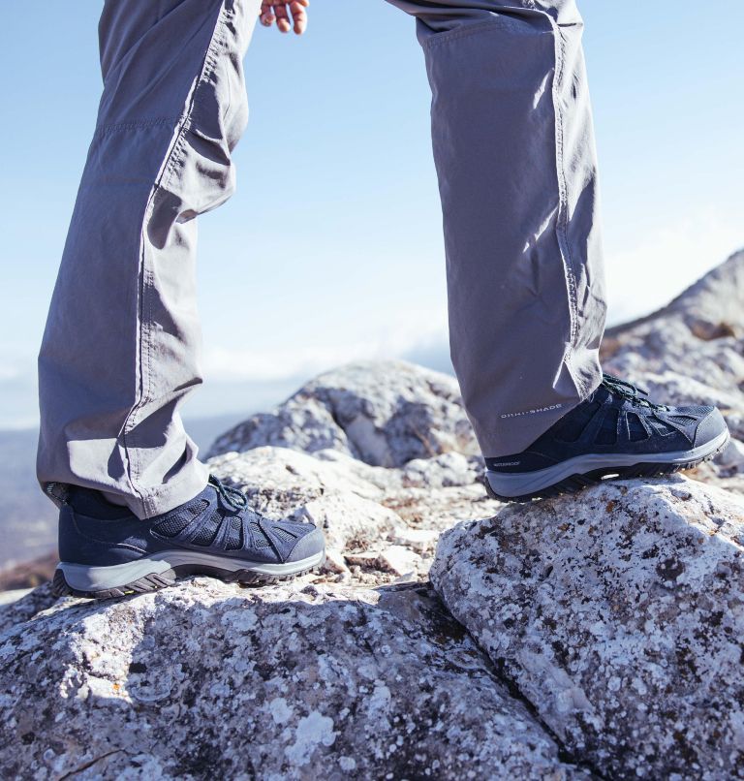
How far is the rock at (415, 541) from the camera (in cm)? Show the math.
Edge pixels: (390, 535), (438, 539)
True span ≈ 16.6 cm
Span in the image = sqrt((438 - 390)^2 + (539 - 535)^2) = 48 px
Focal length ≈ 710 px
Distance from the camera = focal length * true span / span in the image = 710 * 16.6 / 48 = 245.5 cm
